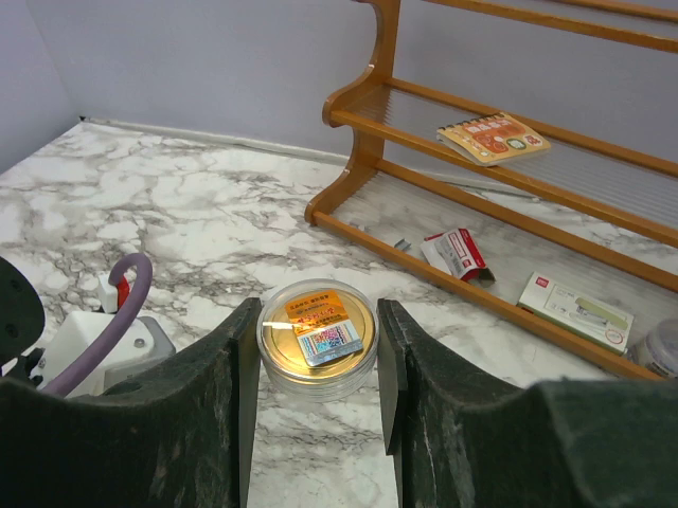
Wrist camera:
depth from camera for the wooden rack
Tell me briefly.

Its depth is about 55.4 cm.

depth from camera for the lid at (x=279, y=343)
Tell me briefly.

Its depth is about 13.1 cm.

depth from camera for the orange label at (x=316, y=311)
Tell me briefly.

Its depth is about 13.9 cm.

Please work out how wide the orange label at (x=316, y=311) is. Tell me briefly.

Best guess: 1.8 cm.

